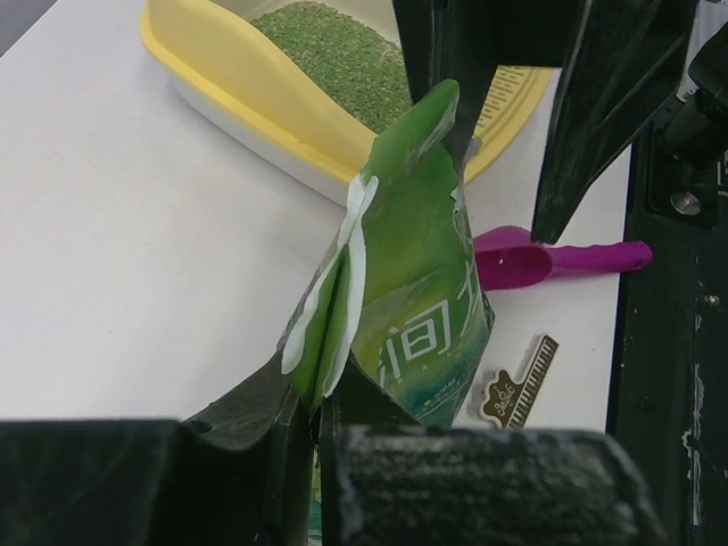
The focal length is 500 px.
<question>Quick one: depth of pixel <697, 490>?</question>
<answer>0.391 m</answer>
<question>Which is at less depth: pixel <242, 360> or pixel <100, 112>?</question>
<answer>pixel <242, 360></answer>
<question>Distance, pixel <100, 112> to pixel <346, 134>?</question>
<answer>0.298 m</answer>
<question>Tell me the distance from the camera to pixel <700, 259>.</question>
<answer>0.492 m</answer>
